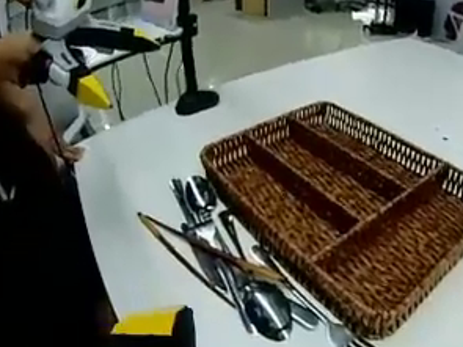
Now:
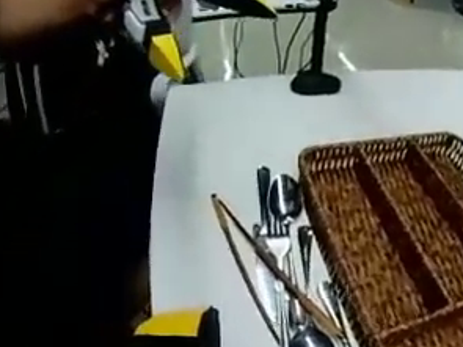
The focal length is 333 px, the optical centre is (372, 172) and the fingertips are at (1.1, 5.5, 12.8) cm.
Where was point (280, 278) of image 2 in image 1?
[216, 255]
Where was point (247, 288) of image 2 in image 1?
[193, 274]
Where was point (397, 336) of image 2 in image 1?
[329, 263]
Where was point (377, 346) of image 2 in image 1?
[315, 273]
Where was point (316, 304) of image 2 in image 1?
[253, 263]
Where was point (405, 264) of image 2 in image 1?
[315, 210]
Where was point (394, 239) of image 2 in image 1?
[300, 195]
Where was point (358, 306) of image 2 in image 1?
[288, 249]
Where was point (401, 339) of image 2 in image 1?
[334, 267]
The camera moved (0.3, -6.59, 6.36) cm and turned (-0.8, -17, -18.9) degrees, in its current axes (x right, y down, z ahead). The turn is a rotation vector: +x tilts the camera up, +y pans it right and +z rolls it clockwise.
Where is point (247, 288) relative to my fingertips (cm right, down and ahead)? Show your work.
Same point in image 1: (193, 274)
Lens distortion: too large to triangulate
Depth ≈ 31.5 cm
Right of the camera ≈ -13.1 cm
Down from the camera ≈ 12.1 cm
From the fingertips = (right, down, depth) - fingertips = (-13.1, 12.1, 31.5) - (1.1, 5.5, 12.8) = (-14.2, 6.6, 18.7) cm
Is that point where the fingertips would close? no
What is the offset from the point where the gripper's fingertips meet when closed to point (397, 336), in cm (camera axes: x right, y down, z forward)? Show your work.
Same point in image 1: (329, 263)
Lens distortion: too large to triangulate
Depth ≈ 27.9 cm
Right of the camera ≈ 2.3 cm
Down from the camera ≈ 15.2 cm
From the fingertips = (right, down, depth) - fingertips = (2.3, 15.2, 27.9) - (1.1, 5.5, 12.8) = (1.2, 9.7, 15.1) cm
Is that point where the fingertips would close? no
